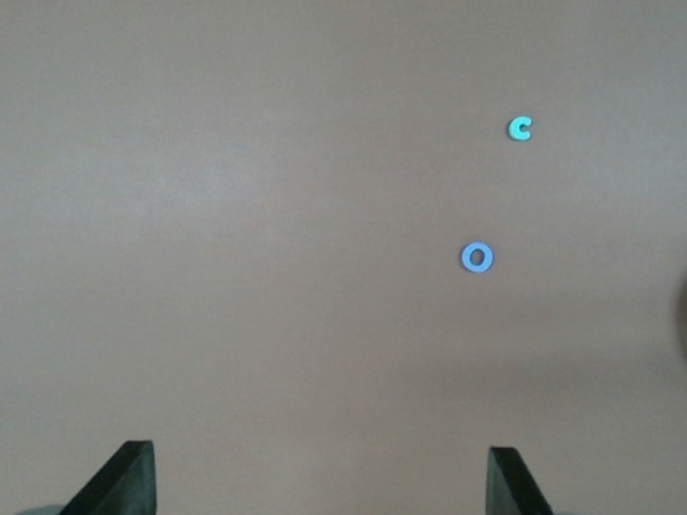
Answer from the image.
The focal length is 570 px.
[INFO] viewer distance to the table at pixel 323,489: 0.64m
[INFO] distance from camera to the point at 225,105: 0.62m
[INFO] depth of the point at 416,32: 0.61m
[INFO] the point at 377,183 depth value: 0.62m
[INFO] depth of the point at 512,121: 0.61m
